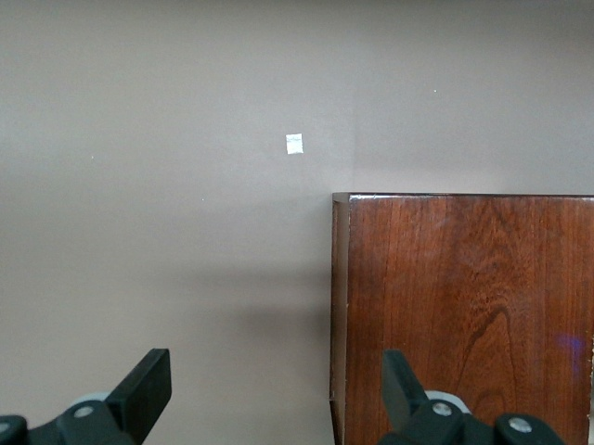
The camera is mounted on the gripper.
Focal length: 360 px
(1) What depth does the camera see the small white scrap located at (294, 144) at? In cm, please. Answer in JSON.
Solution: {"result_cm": 55.3}
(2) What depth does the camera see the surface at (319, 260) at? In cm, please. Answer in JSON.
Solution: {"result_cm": 56.8}
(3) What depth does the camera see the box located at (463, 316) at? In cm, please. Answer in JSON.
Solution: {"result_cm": 36.2}
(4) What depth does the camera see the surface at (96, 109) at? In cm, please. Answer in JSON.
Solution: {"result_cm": 54.8}
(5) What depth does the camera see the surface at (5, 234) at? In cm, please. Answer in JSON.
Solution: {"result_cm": 56.3}
